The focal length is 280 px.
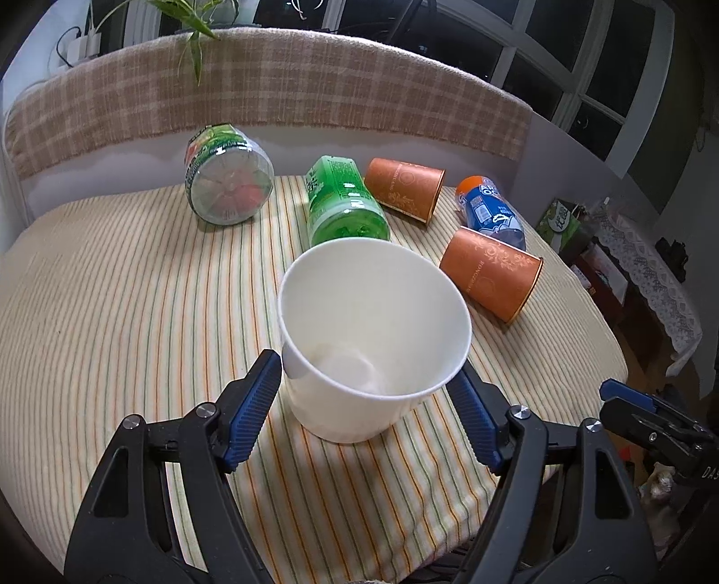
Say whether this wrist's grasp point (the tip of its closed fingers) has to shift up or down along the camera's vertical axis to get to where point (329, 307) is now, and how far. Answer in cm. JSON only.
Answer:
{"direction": "up", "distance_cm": 2.3}

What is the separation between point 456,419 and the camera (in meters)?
0.17

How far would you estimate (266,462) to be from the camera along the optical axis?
0.13 meters

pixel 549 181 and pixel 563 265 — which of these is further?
pixel 549 181

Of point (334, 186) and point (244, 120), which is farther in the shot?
point (244, 120)

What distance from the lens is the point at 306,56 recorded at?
0.25m

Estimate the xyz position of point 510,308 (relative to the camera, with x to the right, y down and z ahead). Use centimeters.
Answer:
(12.9, 2.1, 21.3)

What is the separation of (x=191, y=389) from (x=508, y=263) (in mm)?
258

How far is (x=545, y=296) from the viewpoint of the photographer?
11.72 inches

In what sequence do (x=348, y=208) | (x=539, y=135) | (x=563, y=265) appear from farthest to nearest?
(x=539, y=135), (x=563, y=265), (x=348, y=208)

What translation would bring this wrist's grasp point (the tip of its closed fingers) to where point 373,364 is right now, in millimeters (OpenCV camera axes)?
(8, 14, 31)

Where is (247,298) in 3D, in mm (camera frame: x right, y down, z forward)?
(-86, 11, 201)

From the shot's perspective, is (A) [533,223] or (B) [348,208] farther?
(A) [533,223]

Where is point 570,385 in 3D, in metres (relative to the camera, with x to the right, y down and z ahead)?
(0.216, 0.104, 0.210)

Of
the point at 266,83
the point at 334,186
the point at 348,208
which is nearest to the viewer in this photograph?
the point at 348,208

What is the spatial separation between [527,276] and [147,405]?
0.30 metres

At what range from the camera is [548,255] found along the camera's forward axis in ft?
1.22

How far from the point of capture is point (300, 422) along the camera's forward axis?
0.14 metres

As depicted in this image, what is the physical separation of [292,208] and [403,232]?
12.7cm

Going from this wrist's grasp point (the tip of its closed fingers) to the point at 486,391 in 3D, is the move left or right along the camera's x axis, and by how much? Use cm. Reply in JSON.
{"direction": "right", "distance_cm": 4.4}

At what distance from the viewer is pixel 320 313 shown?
13.8 centimetres

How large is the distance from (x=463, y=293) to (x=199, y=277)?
0.800 ft

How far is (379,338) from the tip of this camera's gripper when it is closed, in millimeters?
26

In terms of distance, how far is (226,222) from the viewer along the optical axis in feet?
0.79

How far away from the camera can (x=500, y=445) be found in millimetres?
62

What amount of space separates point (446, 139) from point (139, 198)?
472mm

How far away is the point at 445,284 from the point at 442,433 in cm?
11.3
